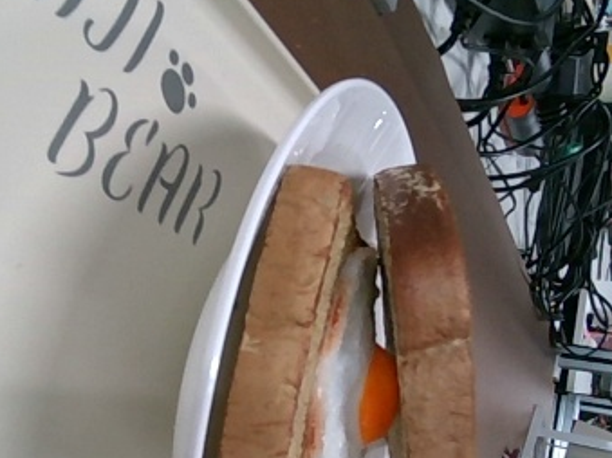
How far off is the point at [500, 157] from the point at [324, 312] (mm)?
578mm

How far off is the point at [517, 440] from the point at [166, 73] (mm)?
932mm

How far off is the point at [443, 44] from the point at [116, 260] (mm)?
361mm

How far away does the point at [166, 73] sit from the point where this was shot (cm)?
22.6cm

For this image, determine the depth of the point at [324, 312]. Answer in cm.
17.1cm

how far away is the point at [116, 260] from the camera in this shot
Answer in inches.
8.2in

